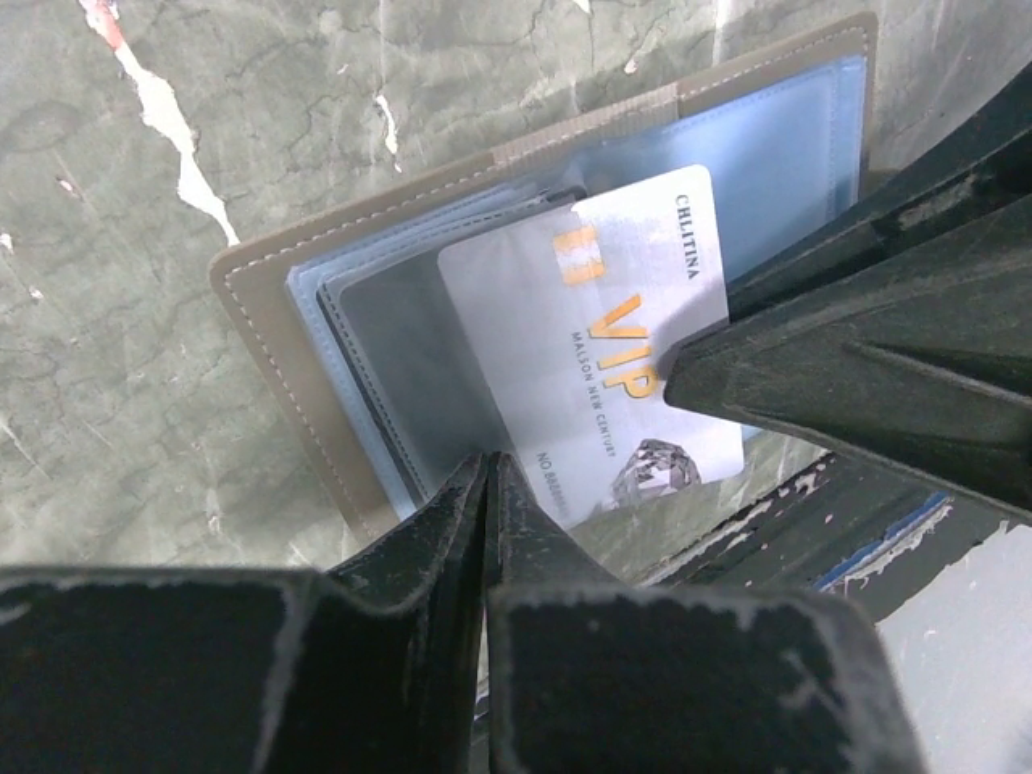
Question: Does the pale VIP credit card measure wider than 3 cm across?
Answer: Yes.

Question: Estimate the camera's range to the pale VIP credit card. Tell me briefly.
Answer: 13.2 cm, roughly.

